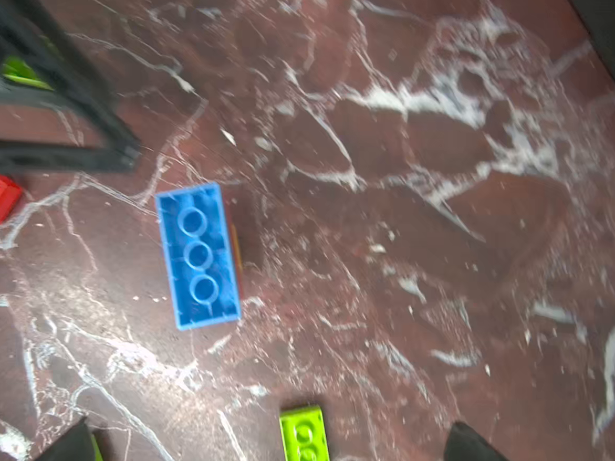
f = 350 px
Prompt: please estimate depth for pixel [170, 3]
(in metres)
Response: about 0.273m

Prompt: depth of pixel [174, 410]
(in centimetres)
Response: about 26.0cm

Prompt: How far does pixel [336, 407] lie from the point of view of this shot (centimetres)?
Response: about 27.8cm

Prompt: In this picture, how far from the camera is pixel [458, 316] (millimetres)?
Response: about 294mm

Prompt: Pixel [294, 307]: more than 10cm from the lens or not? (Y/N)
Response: Y

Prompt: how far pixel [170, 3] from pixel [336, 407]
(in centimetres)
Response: about 32.3cm

